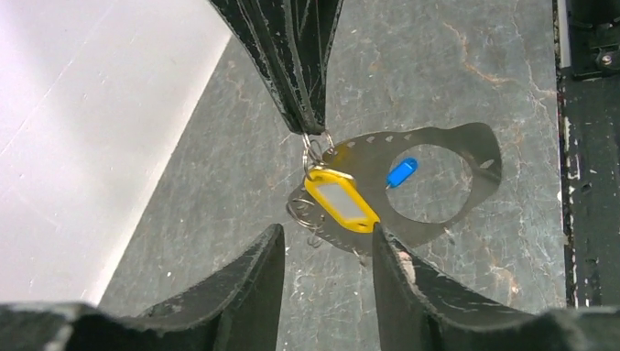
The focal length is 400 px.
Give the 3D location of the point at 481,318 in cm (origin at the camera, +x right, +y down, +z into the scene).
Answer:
(2.9, 2.4, 6.5)

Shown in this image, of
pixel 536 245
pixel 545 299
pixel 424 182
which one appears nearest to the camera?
pixel 545 299

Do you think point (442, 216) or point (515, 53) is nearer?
point (442, 216)

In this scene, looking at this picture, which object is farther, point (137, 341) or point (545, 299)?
point (545, 299)

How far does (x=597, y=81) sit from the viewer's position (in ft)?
1.427

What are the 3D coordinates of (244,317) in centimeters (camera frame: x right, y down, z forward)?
(-1.3, 2.9, 8.1)

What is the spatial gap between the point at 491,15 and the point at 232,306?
2.087 feet

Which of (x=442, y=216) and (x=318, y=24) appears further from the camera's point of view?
(x=442, y=216)

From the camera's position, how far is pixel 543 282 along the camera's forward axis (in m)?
0.358

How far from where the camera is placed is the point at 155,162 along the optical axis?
839 mm

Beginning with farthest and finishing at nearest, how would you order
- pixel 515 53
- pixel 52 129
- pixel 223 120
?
pixel 223 120
pixel 52 129
pixel 515 53

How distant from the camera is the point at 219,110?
2.745 feet

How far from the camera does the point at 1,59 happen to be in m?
0.644

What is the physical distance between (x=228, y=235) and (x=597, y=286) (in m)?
0.475

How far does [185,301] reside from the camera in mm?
83

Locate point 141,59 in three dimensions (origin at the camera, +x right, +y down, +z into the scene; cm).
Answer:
(-34.6, -23.9, 83.6)

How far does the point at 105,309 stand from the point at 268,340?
68.0 cm

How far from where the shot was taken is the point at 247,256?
0.375ft

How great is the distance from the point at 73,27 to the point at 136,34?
4.89 inches

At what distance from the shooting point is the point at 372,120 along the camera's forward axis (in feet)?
1.932

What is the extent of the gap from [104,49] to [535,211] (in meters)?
0.781

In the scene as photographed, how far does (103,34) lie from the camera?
2.542ft
